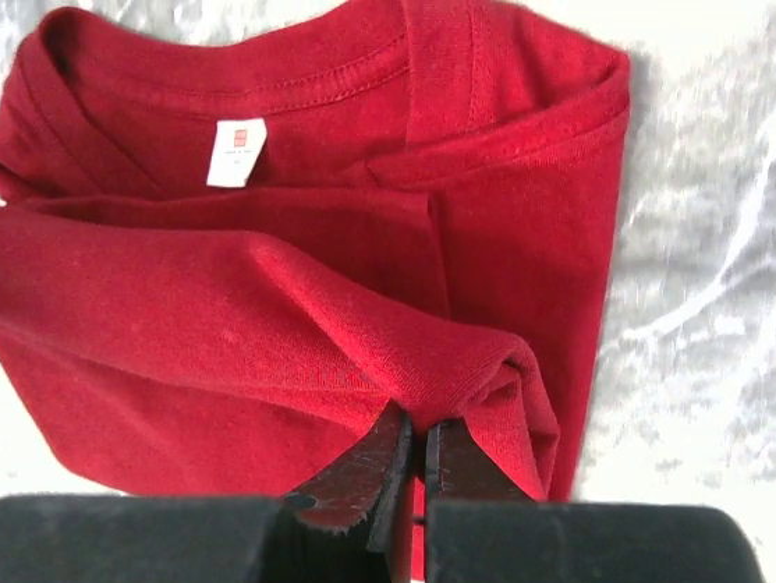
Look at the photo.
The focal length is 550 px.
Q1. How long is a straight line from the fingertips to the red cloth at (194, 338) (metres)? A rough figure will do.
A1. Roughly 0.07 m.

